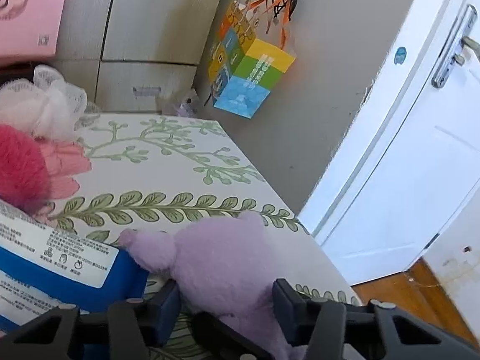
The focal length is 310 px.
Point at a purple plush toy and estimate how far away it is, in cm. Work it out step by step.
Pixel: (219, 260)
Edges: (201, 310), (264, 234)
Apparent size = √((264 - 201)² + (310 - 234)²) = 99 px
Physical size ≈ 5.3 cm
Depth = focal length × physical size / apparent size = 310 × 5.3 / 99 = 16.6 cm
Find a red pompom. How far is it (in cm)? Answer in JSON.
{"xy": [8, 157], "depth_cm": 15.7}
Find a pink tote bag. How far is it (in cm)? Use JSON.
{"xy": [6, 9], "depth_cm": 46.4}
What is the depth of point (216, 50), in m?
0.743
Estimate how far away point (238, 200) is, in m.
0.267
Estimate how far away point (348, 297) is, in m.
0.223
